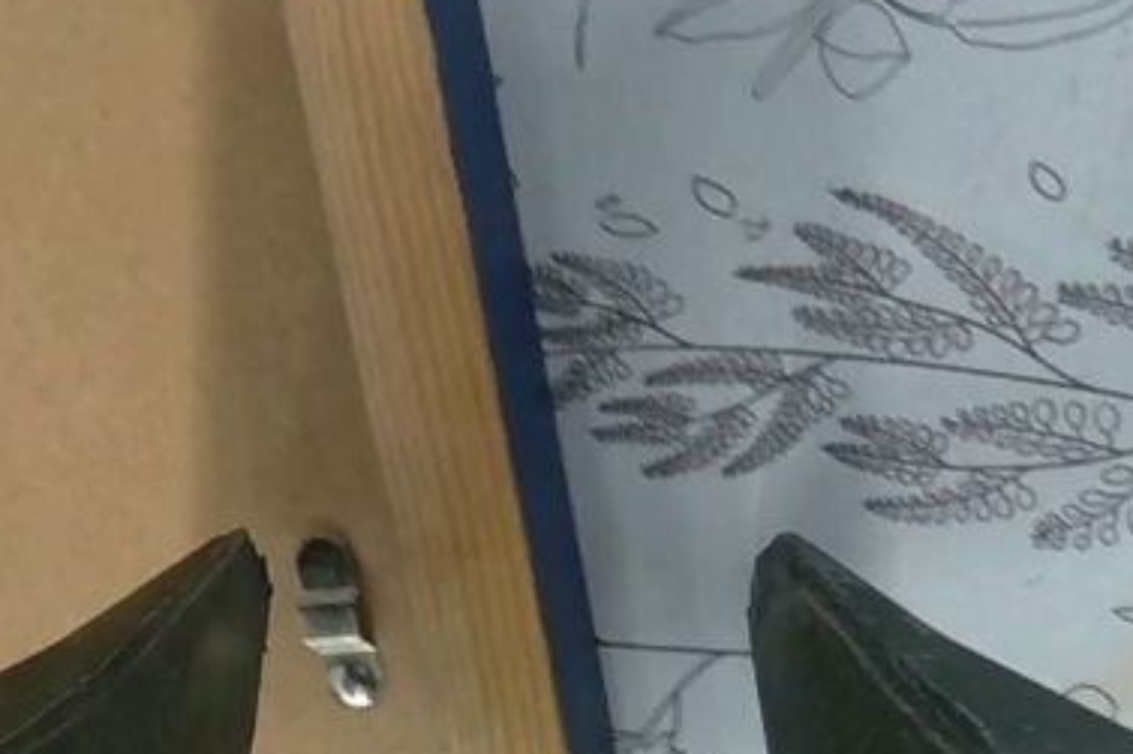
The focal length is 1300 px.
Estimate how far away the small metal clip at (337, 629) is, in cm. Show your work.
Real size ≈ 2.3 cm
Edges: (315, 538), (356, 707)
Size in pixels = √((356 − 315)² + (707 − 538)²) = 174 px
Depth = focal length × real size ÷ size in pixels = 1300 × 2.3 ÷ 174 = 17.2 cm
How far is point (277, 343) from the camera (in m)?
0.16
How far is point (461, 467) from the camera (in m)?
0.15
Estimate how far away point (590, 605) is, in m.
0.16
